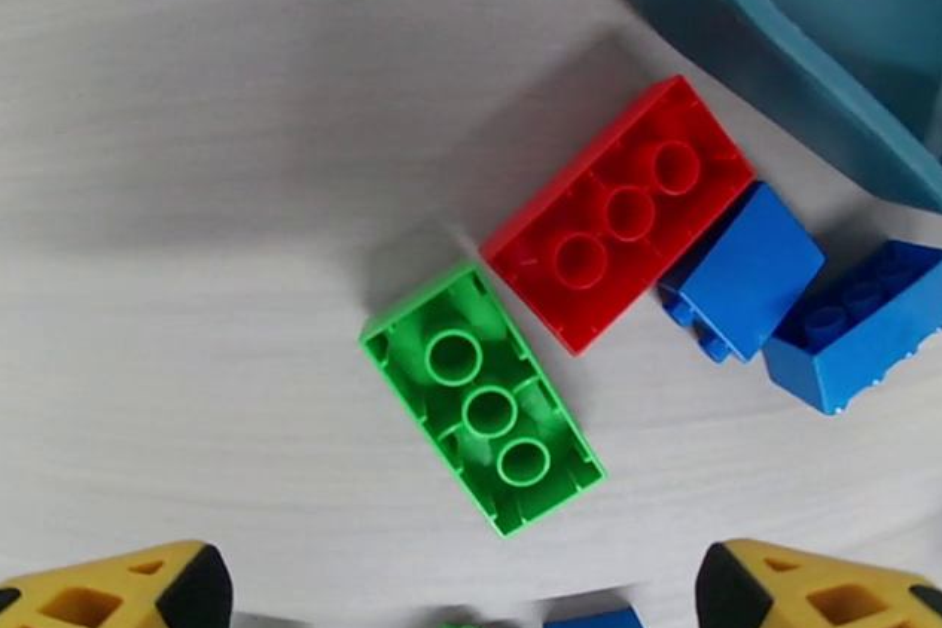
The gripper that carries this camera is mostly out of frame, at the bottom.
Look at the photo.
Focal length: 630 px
Is the red lego at (619, 215) on the left or right of the gripper as seen in the photo? Return JSON.
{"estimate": "right"}
whats the distance gripper tips -> the green lego at (484, 401)
[cm] No need to be exact. Return JSON.
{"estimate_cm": 6}
What's the approach-axis offset to the red lego at (619, 215) from the fingertips (cm)? No need to be exact. Return JSON.
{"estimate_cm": 7}
